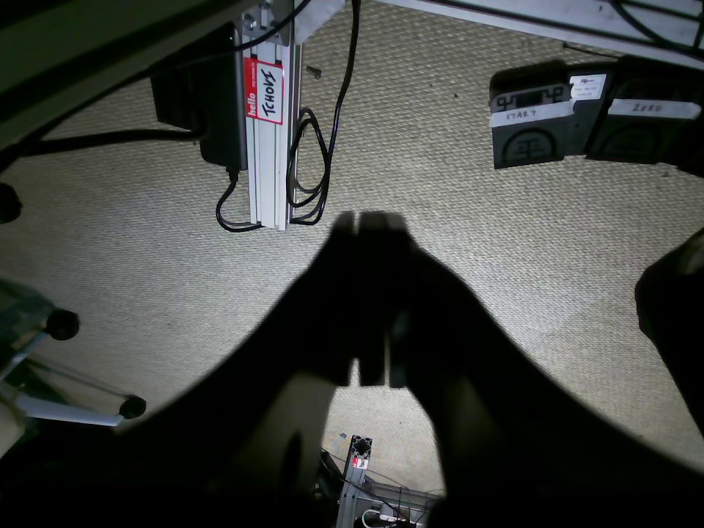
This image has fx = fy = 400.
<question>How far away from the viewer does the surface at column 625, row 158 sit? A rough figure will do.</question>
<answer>52 centimetres.</answer>
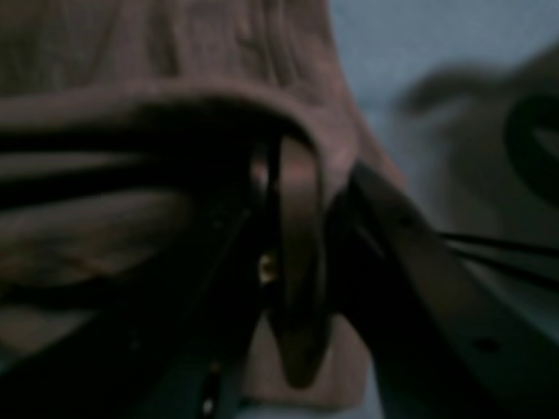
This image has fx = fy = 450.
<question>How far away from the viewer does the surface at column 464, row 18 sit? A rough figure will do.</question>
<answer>18 centimetres.</answer>
